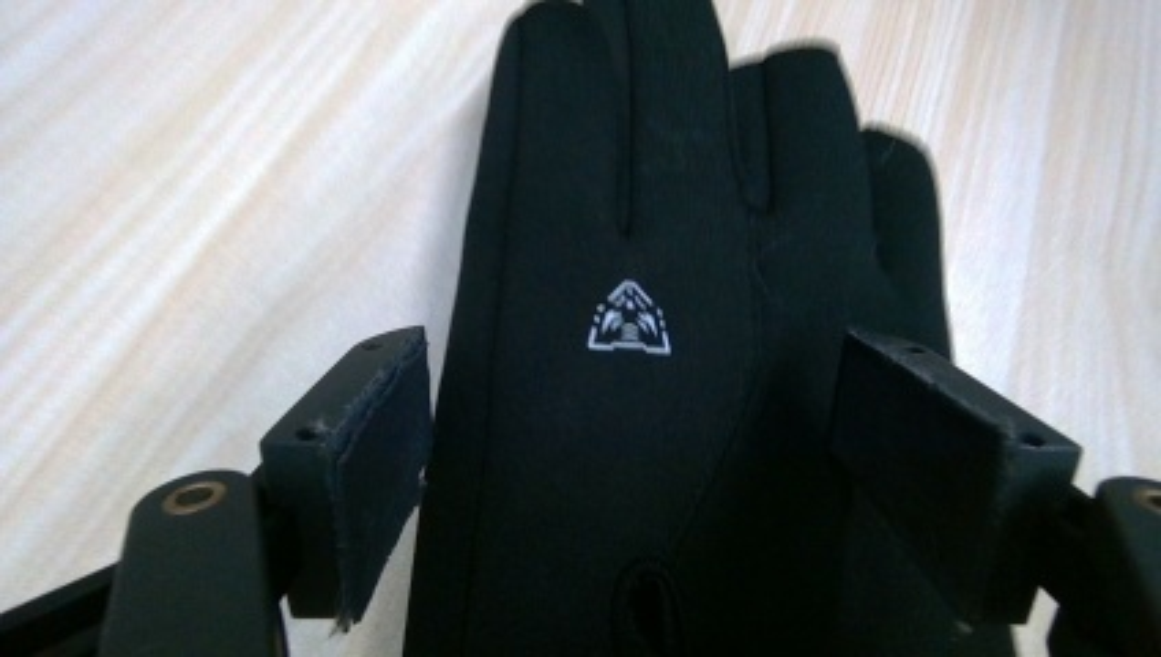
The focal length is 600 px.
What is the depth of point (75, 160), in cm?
14.1
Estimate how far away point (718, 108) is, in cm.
13.7
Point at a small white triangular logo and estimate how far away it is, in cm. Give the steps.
Location: (625, 329)
Edges: (594, 313), (662, 319)
Apparent size = sqrt((662 - 594)**2 + (319 - 313)**2) = 68 px
Physical size ~ 1.2 cm
Depth = focal length * physical size / apparent size = 600 * 1.2 / 68 = 10.6 cm
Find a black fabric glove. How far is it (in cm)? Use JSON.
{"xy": [702, 225], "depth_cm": 11.6}
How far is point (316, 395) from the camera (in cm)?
7.4
